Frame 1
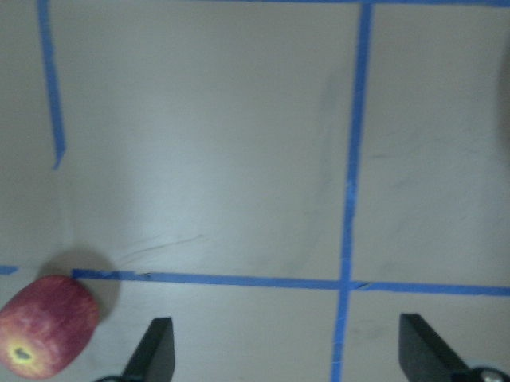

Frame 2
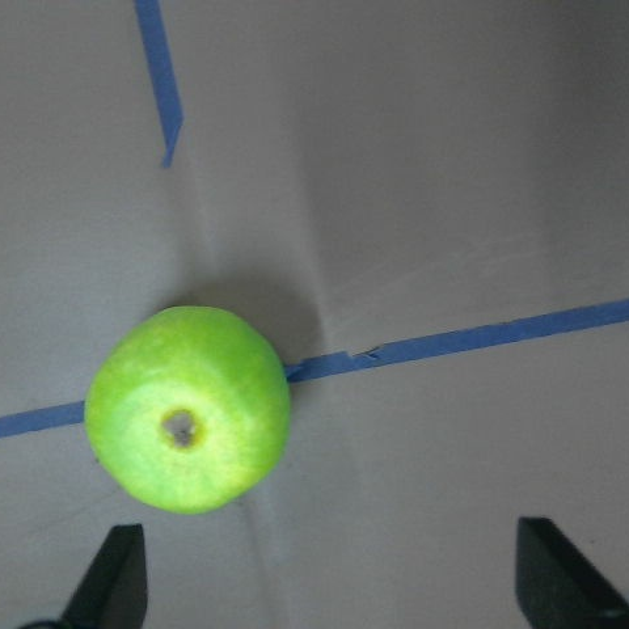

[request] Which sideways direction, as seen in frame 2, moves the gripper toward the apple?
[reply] Left
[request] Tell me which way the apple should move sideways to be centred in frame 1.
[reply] Right
